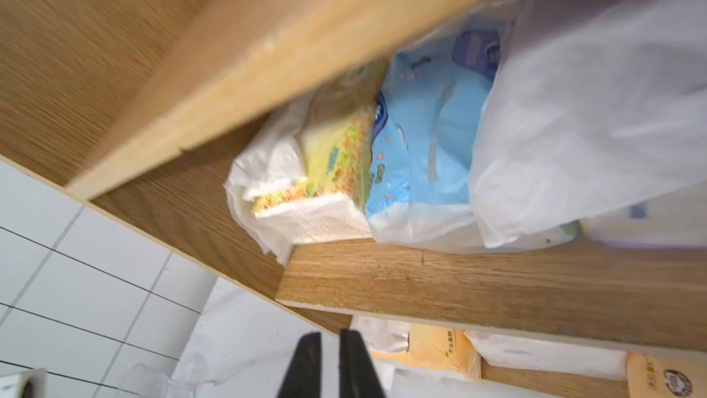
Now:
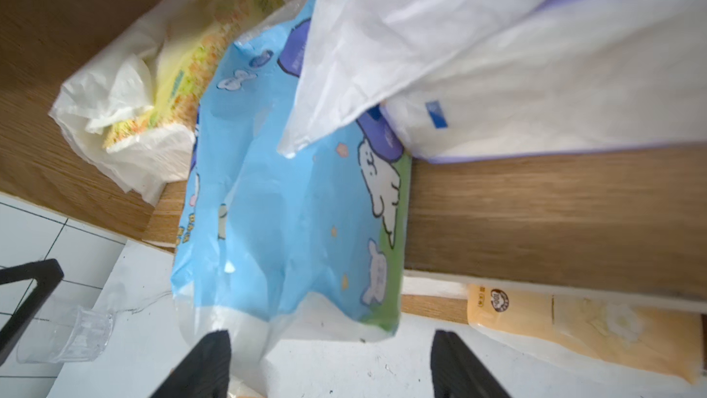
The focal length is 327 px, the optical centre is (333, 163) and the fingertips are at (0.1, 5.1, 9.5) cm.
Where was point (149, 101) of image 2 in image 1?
[303, 173]
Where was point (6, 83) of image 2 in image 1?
[190, 160]
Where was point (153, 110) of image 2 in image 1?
[308, 181]
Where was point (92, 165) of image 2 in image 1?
[243, 229]
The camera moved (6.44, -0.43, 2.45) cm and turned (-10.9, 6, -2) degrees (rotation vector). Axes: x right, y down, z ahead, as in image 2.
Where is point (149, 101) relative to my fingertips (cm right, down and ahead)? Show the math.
In image 1: (303, 173)
Lens distortion: small
Corrected for the turn = (303, 173) rotated by (10.9, -6, 2) degrees = (268, 108)
Disparity in x = 268 − 149 = 119 px
Pixels from centre = 268 − 333 = -65 px
Depth = (focal length × move right − pixels from centre × move ahead) ÷ disparity = (327 × 6.44 − (-65) × 2.45) ÷ 119 = (2105.88 − (-159.25)) ÷ 119 = 2265.13 ÷ 119 = 19.0 cm
Right of the camera ≈ -10.6 cm
Down from the camera ≈ -3.4 cm
From the fingertips = (right, down, depth) − fingertips = (-10.6, -3.4, 19.0) − (0.1, 5.1, 9.5) = (-10.7, -8.5, 9.5) cm
Between the fingers? no
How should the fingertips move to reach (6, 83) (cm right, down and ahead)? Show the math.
In image 1: (190, 160)
Lens distortion: small
Corrected for the turn = (190, 160) rotated by (10.9, -6, 2) degrees = (145, 89)
Disparity in x = 145 − 6 = 139 px
Pixels from centre = 145 − 333 = -188 px
Depth = (focal length × move right − pixels from centre × move ahead) ÷ disparity = (327 × 6.44 − (-188) × 2.45) ÷ 139 = (2105.88 − (-460.6)) ÷ 139 = 2566.48 ÷ 139 = 18.5 cm
Right of the camera ≈ -18.6 cm
Down from the camera ≈ -4.2 cm
From the fingertips = (right, down, depth) − fingertips = (-18.6, -4.2, 18.5) − (0.1, 5.1, 9.5) = (-18.7, -9.3, 9.0) cm
Between the fingers? no
